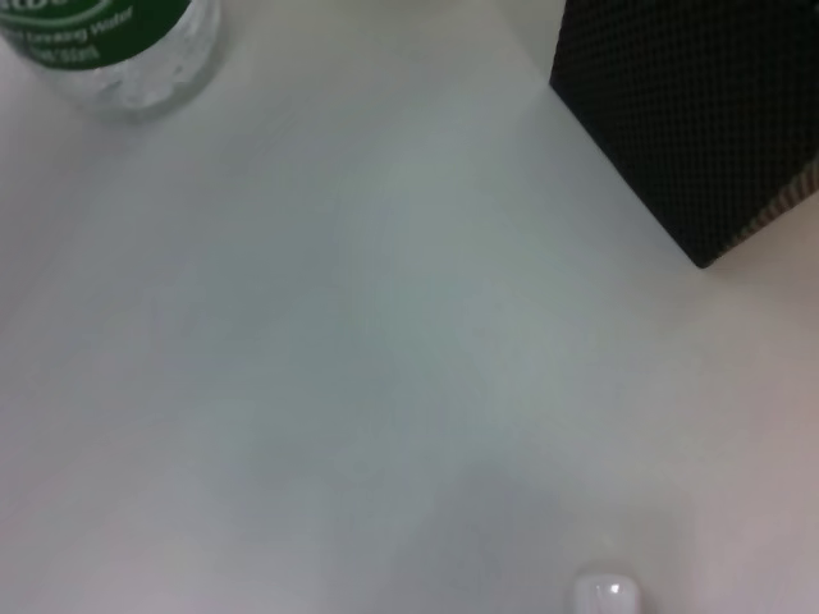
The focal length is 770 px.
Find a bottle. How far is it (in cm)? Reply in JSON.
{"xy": [120, 56], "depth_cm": 20.4}
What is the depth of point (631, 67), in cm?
18.5
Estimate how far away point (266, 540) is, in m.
0.200
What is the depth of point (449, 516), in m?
0.199
